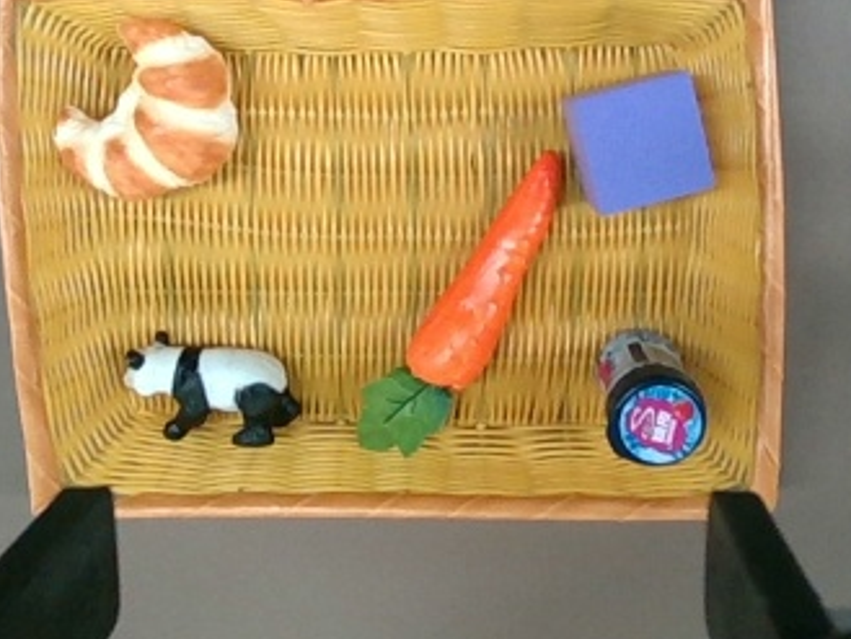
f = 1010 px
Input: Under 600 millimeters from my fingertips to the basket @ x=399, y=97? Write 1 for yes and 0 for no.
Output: 1
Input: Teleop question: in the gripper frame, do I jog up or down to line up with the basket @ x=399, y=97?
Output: up
